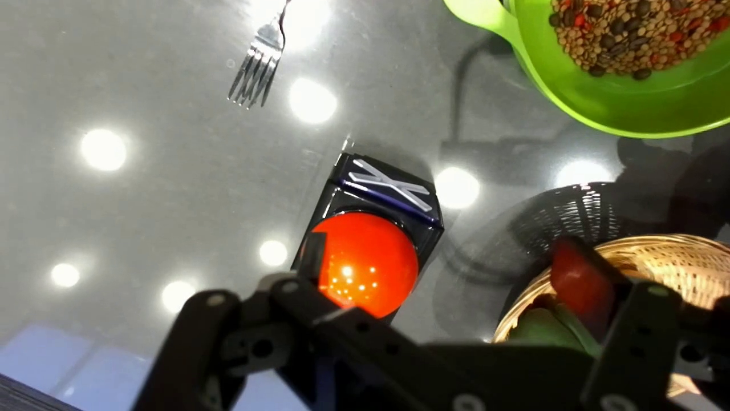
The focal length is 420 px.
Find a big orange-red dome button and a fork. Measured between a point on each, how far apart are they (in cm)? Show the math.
Big orange-red dome button: pixel (371, 263), depth ≈ 29.2 cm
Fork: pixel (260, 63), depth ≈ 34.9 cm
Gap in the image plane ≈ 18.4 cm
Depth gap = 34.9 - 29.2 = 5.7 cm
Total distance = √(gap in the image plane² + depth gap²) = √(18.4² + 5.7²) = 19.3 cm
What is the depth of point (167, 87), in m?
0.363
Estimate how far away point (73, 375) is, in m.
0.511
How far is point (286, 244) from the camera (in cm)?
41.4
